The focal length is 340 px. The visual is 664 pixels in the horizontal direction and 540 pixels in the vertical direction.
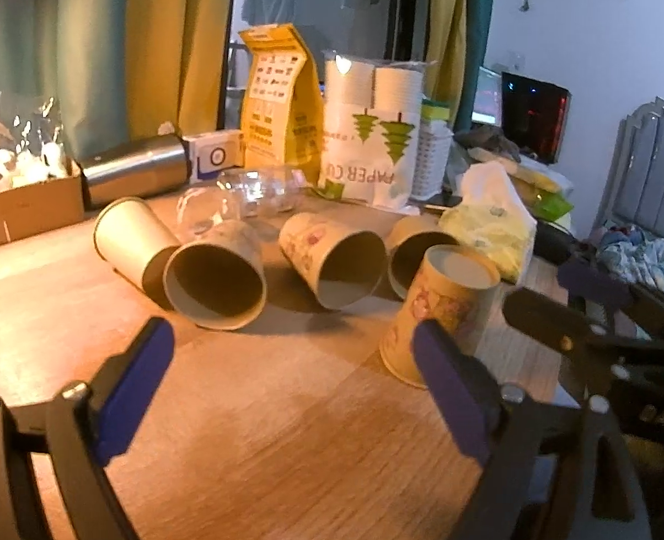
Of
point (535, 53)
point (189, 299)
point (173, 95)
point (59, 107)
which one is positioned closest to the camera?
point (189, 299)

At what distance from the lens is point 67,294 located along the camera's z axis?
0.233 meters

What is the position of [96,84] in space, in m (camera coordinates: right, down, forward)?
(-0.306, -0.239, 0.315)

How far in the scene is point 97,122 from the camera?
0.351 m

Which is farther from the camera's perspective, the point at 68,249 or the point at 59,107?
the point at 59,107

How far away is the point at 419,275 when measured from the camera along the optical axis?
21.5 centimetres

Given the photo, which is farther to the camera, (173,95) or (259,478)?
(173,95)

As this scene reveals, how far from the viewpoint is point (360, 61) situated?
1.378 ft

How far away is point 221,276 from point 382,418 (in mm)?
181

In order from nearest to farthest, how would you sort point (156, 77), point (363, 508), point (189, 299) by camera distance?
1. point (363, 508)
2. point (189, 299)
3. point (156, 77)

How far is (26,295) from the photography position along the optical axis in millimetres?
214

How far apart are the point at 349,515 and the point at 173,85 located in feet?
1.800

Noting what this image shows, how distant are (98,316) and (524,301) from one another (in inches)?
11.32

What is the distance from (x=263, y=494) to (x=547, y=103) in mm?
2178

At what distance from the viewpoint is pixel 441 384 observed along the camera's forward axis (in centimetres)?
9.6

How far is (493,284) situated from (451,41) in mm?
1230

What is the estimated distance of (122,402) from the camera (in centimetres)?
7.2

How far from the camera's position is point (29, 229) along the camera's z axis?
285 mm

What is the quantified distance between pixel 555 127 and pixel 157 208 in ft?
6.729

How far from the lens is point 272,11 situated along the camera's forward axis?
4.033 ft

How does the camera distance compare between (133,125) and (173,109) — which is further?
(173,109)

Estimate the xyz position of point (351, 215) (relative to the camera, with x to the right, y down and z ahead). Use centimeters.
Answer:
(2.7, -7.6, 47.3)

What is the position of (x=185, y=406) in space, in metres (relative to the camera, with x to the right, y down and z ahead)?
(-0.086, 0.086, 0.182)
